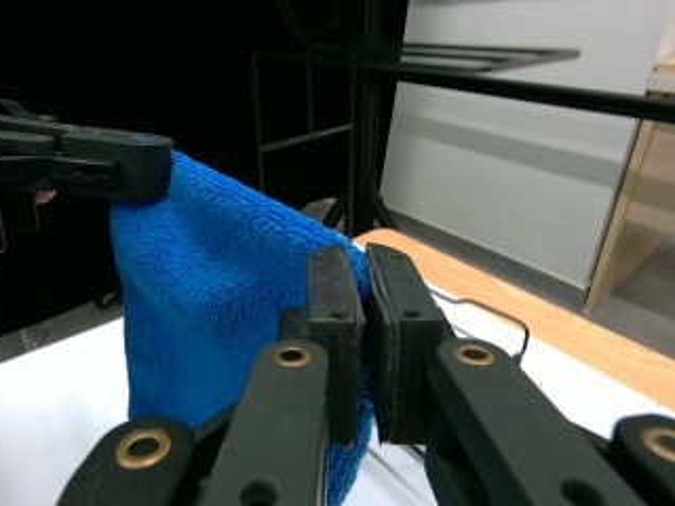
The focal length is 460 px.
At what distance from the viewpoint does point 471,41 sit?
4.732ft

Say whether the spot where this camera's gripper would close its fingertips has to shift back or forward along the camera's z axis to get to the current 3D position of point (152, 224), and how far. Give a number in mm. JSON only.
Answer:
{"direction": "forward", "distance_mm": 64}

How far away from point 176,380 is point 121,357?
0.286 meters

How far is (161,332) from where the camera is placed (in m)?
0.181

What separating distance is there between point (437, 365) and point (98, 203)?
140.5 cm

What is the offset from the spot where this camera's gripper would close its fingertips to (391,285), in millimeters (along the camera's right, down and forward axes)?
(8, 0, -22)

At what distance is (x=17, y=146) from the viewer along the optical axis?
0.158 m

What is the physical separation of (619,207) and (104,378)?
54.85 inches

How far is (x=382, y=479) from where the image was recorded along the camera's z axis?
0.325 metres

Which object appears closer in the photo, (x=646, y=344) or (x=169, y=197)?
(x=169, y=197)

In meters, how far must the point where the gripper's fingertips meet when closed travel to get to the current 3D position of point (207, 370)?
0.081

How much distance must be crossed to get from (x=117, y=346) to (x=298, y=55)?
48.23 inches

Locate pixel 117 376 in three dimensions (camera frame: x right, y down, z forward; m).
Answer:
(-0.201, 0.112, 0.405)

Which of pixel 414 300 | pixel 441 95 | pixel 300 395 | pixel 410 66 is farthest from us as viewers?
pixel 441 95

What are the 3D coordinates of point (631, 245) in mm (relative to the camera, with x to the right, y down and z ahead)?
(940, -24, 1511)

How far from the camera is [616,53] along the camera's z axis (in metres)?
1.185

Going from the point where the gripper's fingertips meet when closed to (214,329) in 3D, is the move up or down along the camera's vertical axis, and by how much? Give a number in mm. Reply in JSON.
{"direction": "down", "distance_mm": 20}

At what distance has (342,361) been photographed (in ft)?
0.253

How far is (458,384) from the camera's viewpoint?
0.064 metres

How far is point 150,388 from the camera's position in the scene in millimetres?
199

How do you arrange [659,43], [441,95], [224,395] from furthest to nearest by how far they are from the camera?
[441,95]
[659,43]
[224,395]

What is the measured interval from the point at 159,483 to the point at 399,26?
62.56 inches

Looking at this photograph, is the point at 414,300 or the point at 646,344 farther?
the point at 646,344

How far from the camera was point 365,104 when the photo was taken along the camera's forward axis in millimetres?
1459

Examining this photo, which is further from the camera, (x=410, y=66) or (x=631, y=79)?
(x=410, y=66)

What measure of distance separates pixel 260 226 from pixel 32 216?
0.136 m

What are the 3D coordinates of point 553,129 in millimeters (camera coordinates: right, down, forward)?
(633, -363, 1376)
